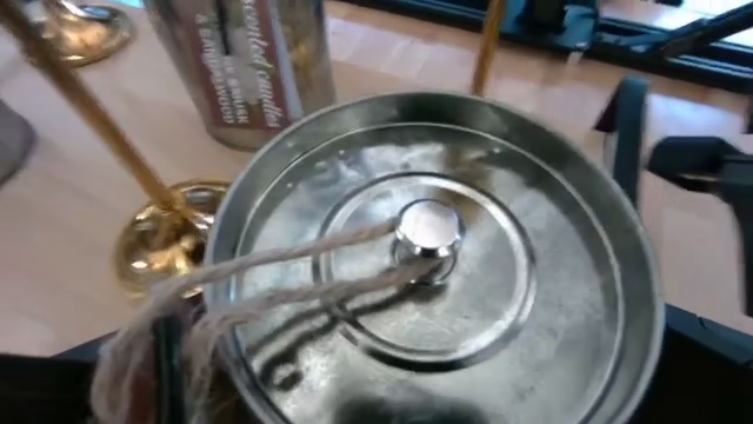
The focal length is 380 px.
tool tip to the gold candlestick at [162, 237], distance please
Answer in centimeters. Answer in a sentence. That's about 11.1cm.
